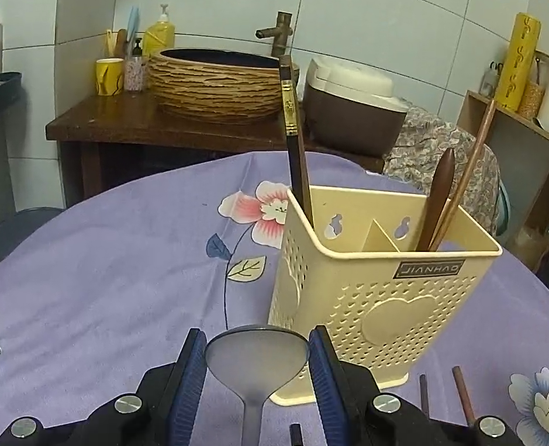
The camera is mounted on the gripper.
I want the one farther from the camera, the surface at (135, 0) or the surface at (381, 308).
Answer:
the surface at (135, 0)
The surface at (524, 49) is how far from the camera?
Answer:
approx. 34.7 inches
Is the surface at (37, 405) nearer the camera than the surface at (134, 414), or is it the reverse?
Answer:
the surface at (134, 414)
What's the range from the camera to the surface at (485, 164)?
Answer:
approx. 32.8 inches
Estimate, in the real 3D scene, the distance from the surface at (134, 414) to the surface at (472, 48).
Answer:
approx. 57.5 inches
